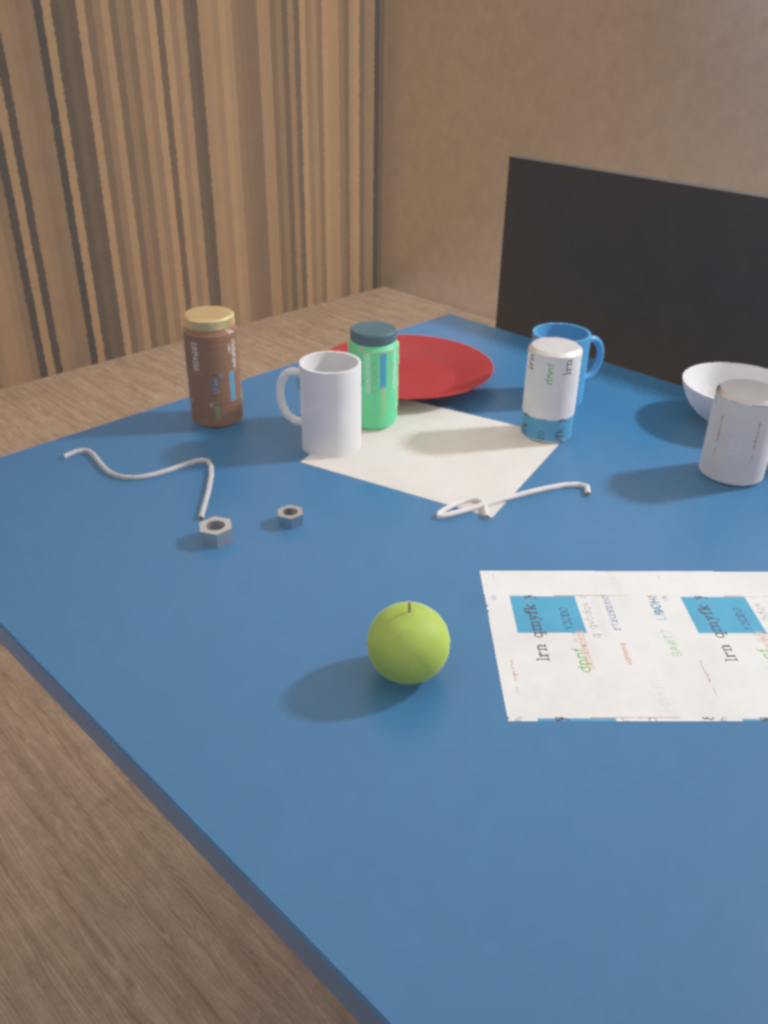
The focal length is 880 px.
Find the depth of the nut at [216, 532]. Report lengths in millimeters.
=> It's roughly 903 millimeters from the lens.
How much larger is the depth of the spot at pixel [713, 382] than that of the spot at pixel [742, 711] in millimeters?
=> The spot at pixel [713, 382] sits 526 millimeters further back.
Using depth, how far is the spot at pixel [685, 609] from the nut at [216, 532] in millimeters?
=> The distance is about 468 millimeters.
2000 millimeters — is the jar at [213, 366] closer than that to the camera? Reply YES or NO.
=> YES
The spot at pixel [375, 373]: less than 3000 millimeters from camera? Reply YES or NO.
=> YES
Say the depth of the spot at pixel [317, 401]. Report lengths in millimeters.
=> Its depth is about 1050 millimeters.
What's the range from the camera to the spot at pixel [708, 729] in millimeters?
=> 695 millimeters, roughly.
